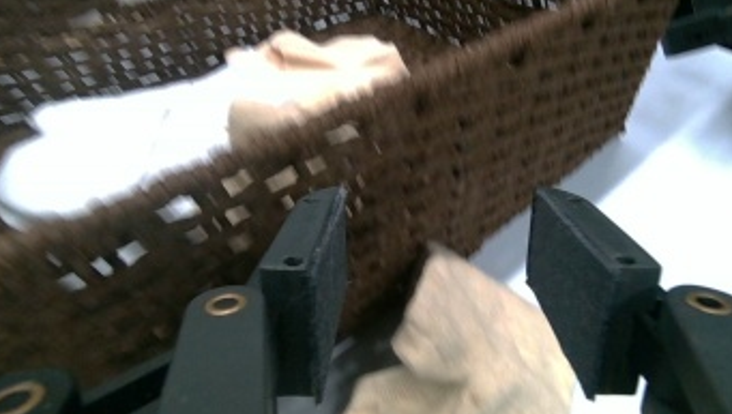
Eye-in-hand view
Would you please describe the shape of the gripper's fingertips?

They are blocky, with flat faces and straight edges.

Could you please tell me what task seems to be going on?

Putting cloth items into a basket

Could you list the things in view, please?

Brown woven basket, white and beige cloth items, dark gripper fingers, white surface

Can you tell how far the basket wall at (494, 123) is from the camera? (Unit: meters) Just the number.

0.191

